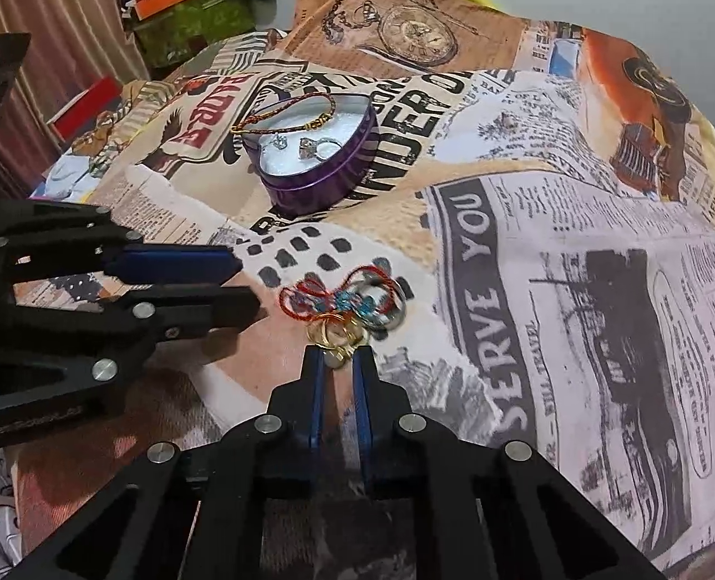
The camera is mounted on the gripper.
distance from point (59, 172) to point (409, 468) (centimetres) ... 95.5
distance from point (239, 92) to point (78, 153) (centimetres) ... 67.8
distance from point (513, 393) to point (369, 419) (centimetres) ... 6.6
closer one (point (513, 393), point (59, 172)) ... point (513, 393)
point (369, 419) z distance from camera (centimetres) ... 8.2
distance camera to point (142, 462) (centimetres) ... 5.9
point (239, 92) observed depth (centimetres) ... 29.1
